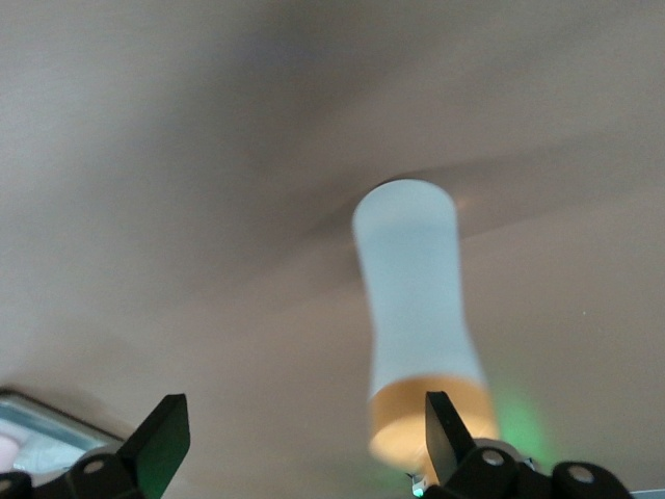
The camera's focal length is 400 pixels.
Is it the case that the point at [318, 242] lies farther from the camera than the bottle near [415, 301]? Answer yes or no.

Yes

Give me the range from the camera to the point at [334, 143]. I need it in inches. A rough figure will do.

Around 10 inches

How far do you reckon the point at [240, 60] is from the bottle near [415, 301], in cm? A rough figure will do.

Around 16 centimeters

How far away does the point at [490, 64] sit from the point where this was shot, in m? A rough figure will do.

Around 0.21 meters

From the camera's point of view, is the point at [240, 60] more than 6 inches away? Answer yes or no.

Yes

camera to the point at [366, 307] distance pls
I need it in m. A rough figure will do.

Around 0.35 meters

